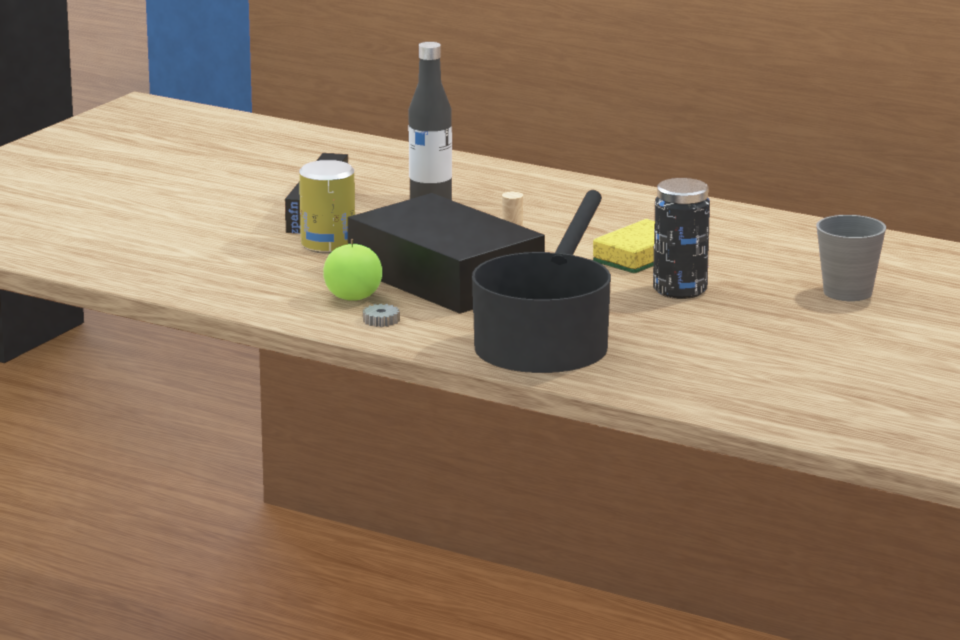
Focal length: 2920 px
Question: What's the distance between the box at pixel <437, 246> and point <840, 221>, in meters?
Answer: My estimate is 0.5 m.

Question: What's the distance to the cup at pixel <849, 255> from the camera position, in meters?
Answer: 3.7 m.

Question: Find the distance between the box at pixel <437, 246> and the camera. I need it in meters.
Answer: Its depth is about 3.7 m.

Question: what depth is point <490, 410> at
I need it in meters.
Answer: Roughly 4.9 m from the viewpoint.

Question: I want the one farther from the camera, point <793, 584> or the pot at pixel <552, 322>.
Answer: Point <793, 584> sits farther back.

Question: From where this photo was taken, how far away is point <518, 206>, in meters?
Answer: Close to 3.9 m.

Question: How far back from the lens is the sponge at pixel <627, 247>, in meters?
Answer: Approximately 3.9 m.

